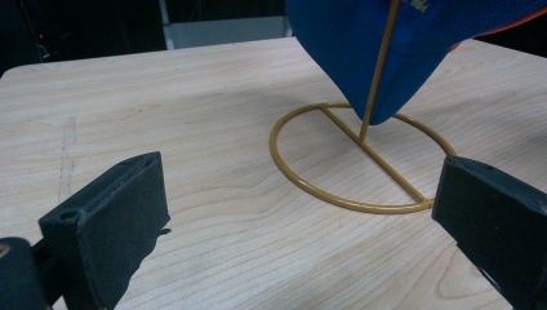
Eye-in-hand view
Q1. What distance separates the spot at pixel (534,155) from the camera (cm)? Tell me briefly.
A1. I'd estimate 24.7 centimeters.

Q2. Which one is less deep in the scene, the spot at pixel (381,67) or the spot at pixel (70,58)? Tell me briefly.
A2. Looks like the spot at pixel (381,67).

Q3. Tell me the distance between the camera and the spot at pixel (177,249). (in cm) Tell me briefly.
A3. Around 16.1 centimeters.

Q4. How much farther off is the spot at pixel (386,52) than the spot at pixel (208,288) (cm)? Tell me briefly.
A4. That's about 5.5 centimeters.

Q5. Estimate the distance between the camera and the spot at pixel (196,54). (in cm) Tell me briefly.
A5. Looks like 44.6 centimeters.

